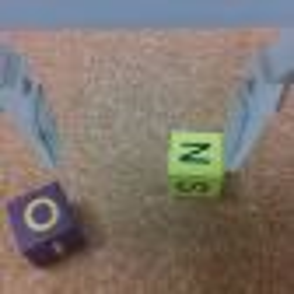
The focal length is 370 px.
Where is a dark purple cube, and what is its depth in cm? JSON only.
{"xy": [47, 229], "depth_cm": 21.7}
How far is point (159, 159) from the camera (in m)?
0.282
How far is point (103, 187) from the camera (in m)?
0.271
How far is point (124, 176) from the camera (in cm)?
27.5
